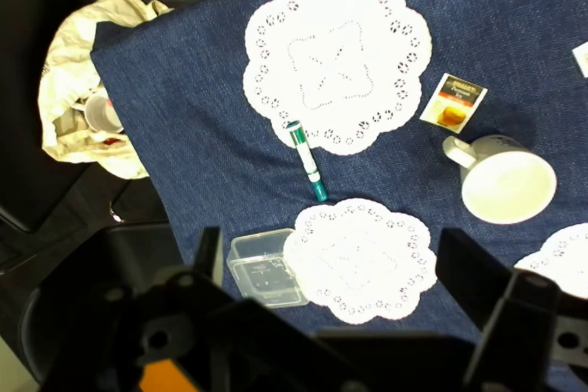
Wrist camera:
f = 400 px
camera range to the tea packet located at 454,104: 52.1 cm
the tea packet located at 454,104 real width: 5.8 cm
